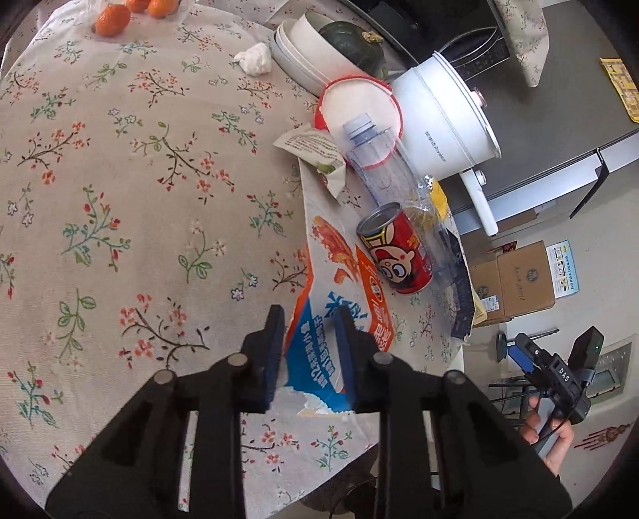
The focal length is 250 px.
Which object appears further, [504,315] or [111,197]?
[504,315]

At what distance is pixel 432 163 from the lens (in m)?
0.346

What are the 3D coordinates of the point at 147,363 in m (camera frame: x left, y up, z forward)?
(0.084, -0.058, 0.098)

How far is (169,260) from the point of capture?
12.3cm

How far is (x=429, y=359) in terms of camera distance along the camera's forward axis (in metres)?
0.267

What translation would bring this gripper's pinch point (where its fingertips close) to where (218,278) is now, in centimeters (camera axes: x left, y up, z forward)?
(5.4, 1.9, 1.0)

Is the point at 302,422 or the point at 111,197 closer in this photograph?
the point at 111,197

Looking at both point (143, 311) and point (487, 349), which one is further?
point (487, 349)

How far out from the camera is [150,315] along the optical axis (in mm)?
108

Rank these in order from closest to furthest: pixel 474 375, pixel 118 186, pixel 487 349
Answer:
pixel 118 186
pixel 474 375
pixel 487 349

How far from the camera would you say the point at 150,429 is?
44 millimetres

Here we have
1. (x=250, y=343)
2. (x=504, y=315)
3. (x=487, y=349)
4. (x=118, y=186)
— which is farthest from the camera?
(x=487, y=349)

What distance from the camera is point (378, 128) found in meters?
0.249

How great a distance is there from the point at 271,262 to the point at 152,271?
0.080 m

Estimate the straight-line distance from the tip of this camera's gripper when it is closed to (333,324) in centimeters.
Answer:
2.1

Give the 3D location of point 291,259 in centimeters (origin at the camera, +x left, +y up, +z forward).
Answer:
(1.3, -0.5, 17.9)

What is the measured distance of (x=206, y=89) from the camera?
16.8cm

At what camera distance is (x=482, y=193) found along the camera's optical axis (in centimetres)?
41.3

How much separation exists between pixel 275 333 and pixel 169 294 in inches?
2.64

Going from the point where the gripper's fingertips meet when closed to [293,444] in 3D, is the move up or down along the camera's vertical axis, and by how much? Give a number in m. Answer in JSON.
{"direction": "down", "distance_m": 0.099}

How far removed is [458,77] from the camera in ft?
0.762

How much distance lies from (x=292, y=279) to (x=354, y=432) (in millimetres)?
142

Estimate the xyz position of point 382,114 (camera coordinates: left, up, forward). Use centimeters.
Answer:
(-8.4, 15.9, 24.2)

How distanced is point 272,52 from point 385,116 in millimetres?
163

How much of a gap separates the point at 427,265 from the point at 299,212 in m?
0.131

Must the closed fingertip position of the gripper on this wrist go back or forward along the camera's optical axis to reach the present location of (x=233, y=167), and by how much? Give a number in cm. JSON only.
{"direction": "forward", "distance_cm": 3.8}

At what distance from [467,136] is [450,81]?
0.088 m
